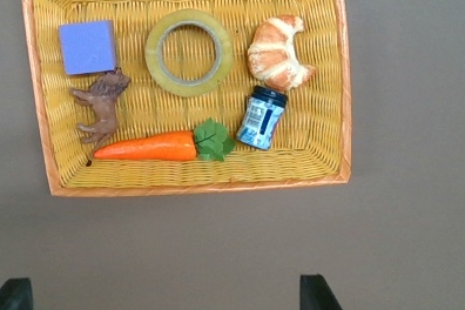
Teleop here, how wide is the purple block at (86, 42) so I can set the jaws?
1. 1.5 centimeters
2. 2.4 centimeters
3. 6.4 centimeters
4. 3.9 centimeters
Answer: 3. 6.4 centimeters
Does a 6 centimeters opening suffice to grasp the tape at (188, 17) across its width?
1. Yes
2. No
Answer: 2. No
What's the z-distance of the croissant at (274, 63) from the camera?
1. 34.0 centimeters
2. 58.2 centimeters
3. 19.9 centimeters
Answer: 2. 58.2 centimeters
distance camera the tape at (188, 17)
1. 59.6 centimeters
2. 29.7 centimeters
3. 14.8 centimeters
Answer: 1. 59.6 centimeters
